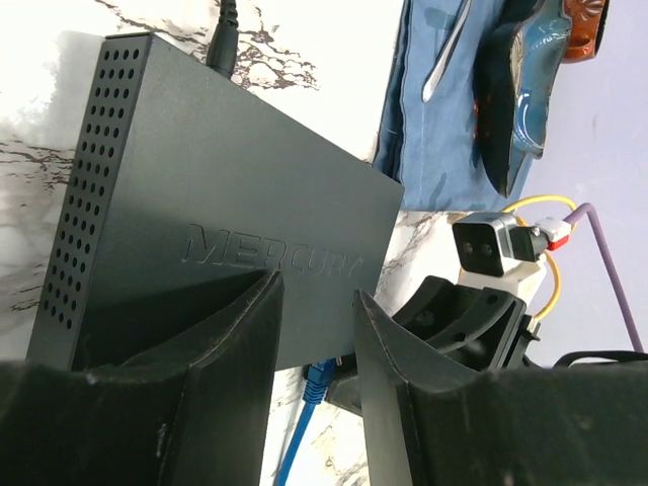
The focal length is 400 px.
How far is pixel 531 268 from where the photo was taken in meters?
0.268

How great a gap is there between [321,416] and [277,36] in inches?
8.96

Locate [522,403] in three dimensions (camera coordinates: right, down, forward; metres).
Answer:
(0.016, 0.013, 0.032)

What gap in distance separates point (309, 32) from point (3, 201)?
13.1cm

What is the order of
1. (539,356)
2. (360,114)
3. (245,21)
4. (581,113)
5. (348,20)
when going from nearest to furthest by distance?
(245,21)
(348,20)
(360,114)
(581,113)
(539,356)

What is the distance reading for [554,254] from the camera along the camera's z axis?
0.654 metres

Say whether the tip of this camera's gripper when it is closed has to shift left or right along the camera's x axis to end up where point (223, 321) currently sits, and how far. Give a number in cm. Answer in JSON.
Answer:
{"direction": "left", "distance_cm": 2.2}

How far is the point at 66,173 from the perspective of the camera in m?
0.108

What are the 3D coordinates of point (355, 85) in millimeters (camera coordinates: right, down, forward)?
(15, -84, 205)

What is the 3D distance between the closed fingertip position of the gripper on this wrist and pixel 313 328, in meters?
0.039

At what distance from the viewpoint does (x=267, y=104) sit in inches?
5.03

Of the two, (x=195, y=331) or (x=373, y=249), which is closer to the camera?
(x=195, y=331)

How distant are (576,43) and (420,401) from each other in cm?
55.7

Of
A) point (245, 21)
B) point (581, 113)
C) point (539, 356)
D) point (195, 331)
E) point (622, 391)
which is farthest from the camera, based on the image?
point (539, 356)

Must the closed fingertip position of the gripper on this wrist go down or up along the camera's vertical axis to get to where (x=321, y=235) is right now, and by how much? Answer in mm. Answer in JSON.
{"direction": "up", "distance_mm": 24}

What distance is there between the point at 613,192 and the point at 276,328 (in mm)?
653

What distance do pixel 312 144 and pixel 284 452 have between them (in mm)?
187

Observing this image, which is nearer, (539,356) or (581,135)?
(581,135)

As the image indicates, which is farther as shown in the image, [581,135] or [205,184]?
[581,135]

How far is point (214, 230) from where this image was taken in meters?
0.123

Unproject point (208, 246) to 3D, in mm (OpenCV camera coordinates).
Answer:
(-37, 0, 123)

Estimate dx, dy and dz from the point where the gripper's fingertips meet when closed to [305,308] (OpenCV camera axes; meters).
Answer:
(-0.003, 0.008, 0.025)

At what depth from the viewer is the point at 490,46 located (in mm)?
292

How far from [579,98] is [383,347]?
27.68 inches

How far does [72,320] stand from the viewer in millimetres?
98

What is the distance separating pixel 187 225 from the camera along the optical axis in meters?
0.115

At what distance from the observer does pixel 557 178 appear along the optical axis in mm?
643
